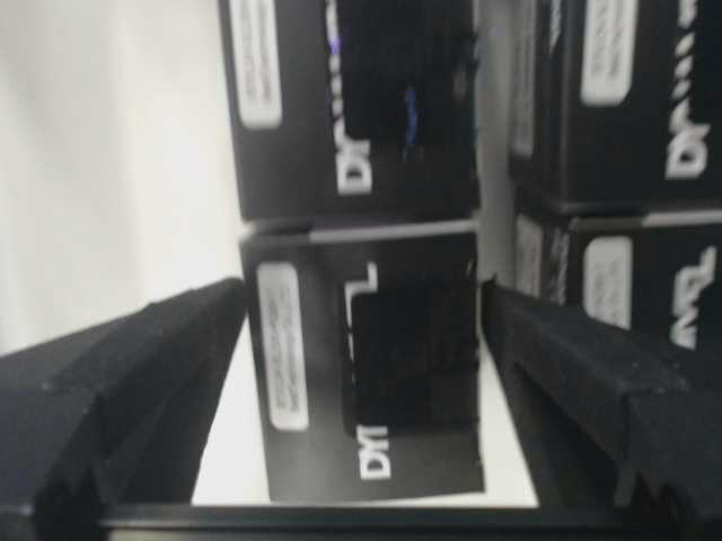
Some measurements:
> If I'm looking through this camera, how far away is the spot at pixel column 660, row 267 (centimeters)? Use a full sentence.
Measured from the camera, the spot at pixel column 660, row 267 is 14.6 centimeters away.
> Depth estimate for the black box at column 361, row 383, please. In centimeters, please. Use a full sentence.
The black box at column 361, row 383 sits 15.4 centimeters from the camera.
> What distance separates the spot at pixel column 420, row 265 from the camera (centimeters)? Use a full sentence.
The depth of the spot at pixel column 420, row 265 is 14.8 centimeters.
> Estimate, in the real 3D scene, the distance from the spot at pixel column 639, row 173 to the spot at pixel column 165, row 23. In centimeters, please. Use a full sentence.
The real-world distance between the spot at pixel column 639, row 173 and the spot at pixel column 165, row 23 is approximately 12.0 centimeters.
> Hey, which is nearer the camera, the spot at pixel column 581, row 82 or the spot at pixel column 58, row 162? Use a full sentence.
Comparing the spot at pixel column 581, row 82 and the spot at pixel column 58, row 162, the smaller distance from the camera belongs to the spot at pixel column 581, row 82.
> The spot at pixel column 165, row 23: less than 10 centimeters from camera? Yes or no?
no
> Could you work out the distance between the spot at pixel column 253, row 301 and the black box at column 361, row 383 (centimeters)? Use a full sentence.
The direct distance between the spot at pixel column 253, row 301 and the black box at column 361, row 383 works out to 2.9 centimeters.
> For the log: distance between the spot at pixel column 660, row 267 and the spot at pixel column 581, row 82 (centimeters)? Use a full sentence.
As the crow flies, the spot at pixel column 660, row 267 to the spot at pixel column 581, row 82 is 4.0 centimeters.
